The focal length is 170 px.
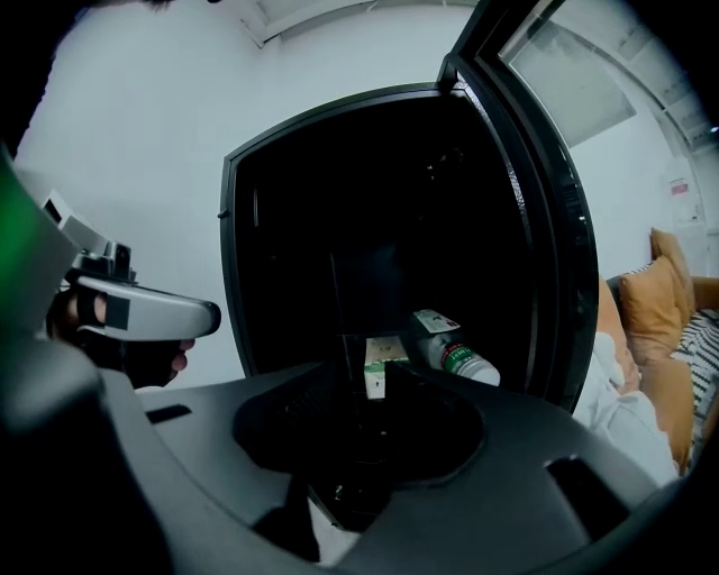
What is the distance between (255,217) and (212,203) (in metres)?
0.457

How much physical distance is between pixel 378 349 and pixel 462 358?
0.368 ft

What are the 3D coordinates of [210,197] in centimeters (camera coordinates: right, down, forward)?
(-52.2, -29.7, 44.5)

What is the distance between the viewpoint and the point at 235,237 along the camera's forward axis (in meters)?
0.195

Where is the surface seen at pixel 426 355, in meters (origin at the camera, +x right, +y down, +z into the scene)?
(0.096, 0.105, 0.220)

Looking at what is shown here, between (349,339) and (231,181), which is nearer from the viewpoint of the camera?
(231,181)

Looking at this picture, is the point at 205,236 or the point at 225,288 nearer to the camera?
the point at 225,288

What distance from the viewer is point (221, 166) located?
1.561 ft

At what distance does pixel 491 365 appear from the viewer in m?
0.123

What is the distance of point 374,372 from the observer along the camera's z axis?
0.572ft

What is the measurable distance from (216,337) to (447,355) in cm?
62.1

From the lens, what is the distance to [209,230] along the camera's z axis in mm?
448

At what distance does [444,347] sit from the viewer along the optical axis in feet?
0.595

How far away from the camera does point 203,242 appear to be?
0.428m

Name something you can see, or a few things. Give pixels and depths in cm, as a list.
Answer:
- carton [385,349]: 22.3 cm
- bottle [447,340]: 18.7 cm

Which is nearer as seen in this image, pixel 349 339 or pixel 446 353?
pixel 446 353

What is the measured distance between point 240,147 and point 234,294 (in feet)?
0.748

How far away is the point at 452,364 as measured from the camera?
0.500ft
